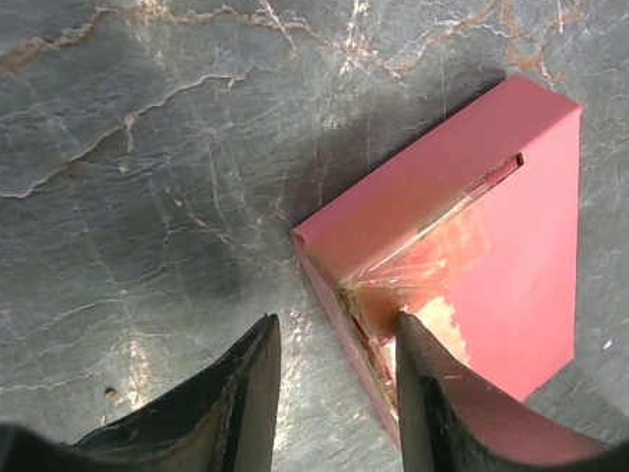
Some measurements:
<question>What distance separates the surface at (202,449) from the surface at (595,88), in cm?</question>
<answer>17.9</answer>
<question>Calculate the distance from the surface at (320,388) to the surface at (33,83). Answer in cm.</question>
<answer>12.8</answer>
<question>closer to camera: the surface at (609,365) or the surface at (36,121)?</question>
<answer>surface at (36,121)</answer>
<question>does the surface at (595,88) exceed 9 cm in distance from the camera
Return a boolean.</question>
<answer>True</answer>
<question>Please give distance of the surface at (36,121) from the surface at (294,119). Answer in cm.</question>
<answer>5.4</answer>
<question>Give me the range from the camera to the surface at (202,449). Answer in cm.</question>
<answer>6.8</answer>
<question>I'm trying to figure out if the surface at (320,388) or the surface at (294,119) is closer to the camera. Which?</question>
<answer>surface at (294,119)</answer>
